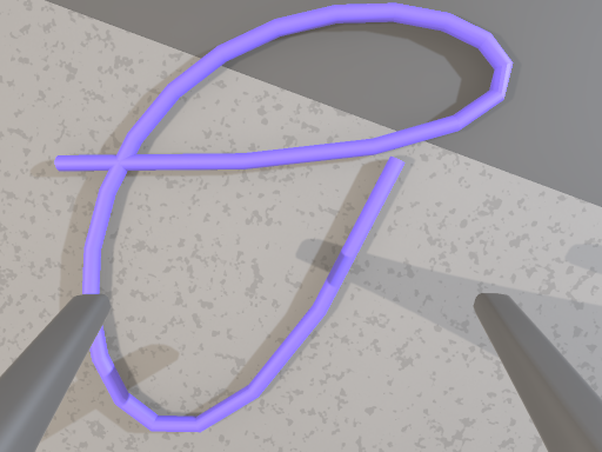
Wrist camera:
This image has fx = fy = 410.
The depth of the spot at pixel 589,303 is 12.2 cm.
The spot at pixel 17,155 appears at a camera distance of 12.6 cm.
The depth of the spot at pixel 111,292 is 12.9 cm.
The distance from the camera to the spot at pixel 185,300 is 12.8 cm.
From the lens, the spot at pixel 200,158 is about 11.9 cm away.
